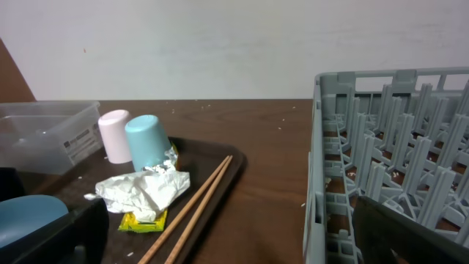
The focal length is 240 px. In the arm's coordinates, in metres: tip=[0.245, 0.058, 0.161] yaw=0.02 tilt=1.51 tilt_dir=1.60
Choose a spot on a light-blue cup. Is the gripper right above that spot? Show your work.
Light-blue cup: pixel (147, 138)
Going straight down, the gripper lands: below the image
Offset right in the image ≈ -0.153 m
Offset up in the image ≈ 0.259 m
Image right, in the arm's axes = (cos(yaw), sin(yaw)) = (cos(0.02), sin(0.02)) = (1.000, 0.020)
Image up, in the arm's axes = (-sin(yaw), cos(yaw)) = (-0.020, 1.000)
Move = offset right * image right + offset up * image up = -0.153 * (1.000, 0.020) + 0.259 * (-0.020, 1.000) = (-0.158, 0.256) m
Goal = tip + move = (0.245, 0.058) + (-0.158, 0.256) = (0.087, 0.314) m
Distance to move = sqrt((-0.158)^2 + 0.256^2) = 0.301 m
Lined up (within 0.02 m)? 0.301 >= 0.02, so no
